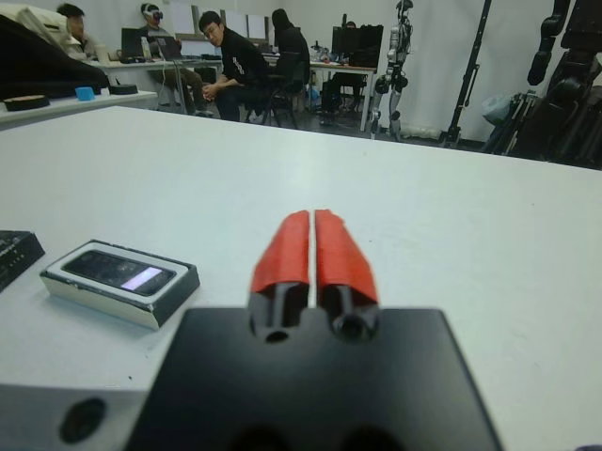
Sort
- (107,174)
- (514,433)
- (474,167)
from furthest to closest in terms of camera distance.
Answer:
1. (474,167)
2. (107,174)
3. (514,433)

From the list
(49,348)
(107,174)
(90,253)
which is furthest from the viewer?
(107,174)

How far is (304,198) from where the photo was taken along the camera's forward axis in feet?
1.23

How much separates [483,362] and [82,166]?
0.57 m

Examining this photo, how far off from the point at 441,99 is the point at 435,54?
1.262 feet

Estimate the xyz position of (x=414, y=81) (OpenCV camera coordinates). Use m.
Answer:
(1.006, -1.568, 2.703)

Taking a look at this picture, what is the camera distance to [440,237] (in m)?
0.31

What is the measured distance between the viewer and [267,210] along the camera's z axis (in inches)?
13.39

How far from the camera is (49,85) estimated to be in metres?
0.86

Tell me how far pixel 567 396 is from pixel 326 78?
369.0 cm

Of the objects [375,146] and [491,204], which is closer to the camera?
[491,204]

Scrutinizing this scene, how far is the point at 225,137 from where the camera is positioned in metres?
0.62

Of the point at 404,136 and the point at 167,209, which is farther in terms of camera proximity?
the point at 404,136

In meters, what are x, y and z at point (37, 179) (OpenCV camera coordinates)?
(-0.386, -0.090, 0.389)

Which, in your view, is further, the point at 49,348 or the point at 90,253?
the point at 90,253

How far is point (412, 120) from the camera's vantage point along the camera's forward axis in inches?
112.91

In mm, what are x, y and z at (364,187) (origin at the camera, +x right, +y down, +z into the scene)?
(80, -83, 413)

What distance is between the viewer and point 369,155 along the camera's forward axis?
54.9cm

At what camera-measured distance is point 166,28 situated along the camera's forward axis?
3.04 metres

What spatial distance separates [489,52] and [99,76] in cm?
288.3

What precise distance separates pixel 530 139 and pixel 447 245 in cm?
182.6

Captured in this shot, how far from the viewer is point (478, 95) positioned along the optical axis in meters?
2.55

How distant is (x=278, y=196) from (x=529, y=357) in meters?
0.30
